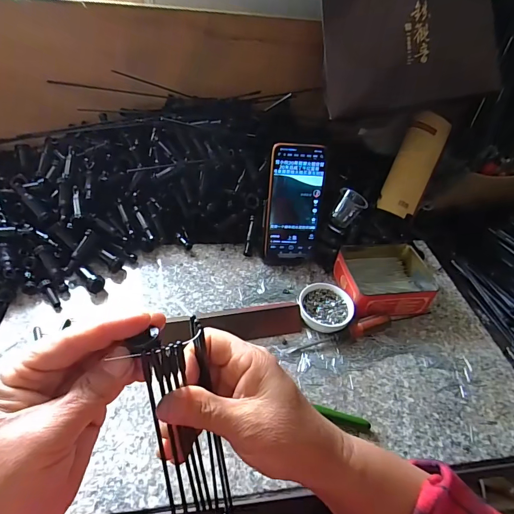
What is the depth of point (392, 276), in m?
0.509
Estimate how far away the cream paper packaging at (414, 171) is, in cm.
68.2
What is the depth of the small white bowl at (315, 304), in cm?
49.2
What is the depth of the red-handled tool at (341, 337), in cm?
46.5
